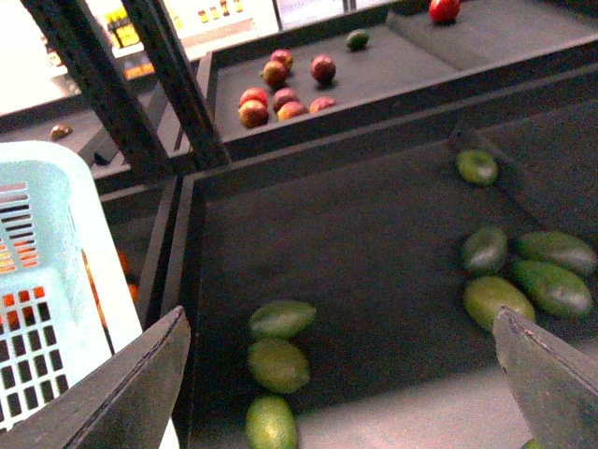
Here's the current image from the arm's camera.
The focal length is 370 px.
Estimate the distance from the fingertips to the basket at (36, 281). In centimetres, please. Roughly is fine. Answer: The basket at (36, 281) is located 39 cm from the end effector's fingertips.
